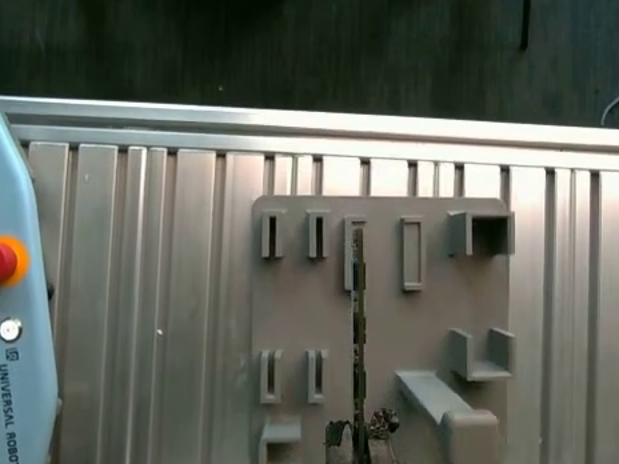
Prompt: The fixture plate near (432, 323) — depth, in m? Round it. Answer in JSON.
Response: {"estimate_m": 0.43}

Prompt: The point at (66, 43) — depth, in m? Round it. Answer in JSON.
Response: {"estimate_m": 1.25}

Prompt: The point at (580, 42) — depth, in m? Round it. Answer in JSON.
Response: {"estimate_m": 1.28}

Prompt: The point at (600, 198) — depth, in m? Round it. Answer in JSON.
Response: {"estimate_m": 0.44}

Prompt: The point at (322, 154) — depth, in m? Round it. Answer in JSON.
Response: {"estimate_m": 0.43}

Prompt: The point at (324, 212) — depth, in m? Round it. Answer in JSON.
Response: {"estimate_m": 0.40}

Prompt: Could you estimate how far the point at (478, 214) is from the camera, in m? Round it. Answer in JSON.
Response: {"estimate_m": 0.39}

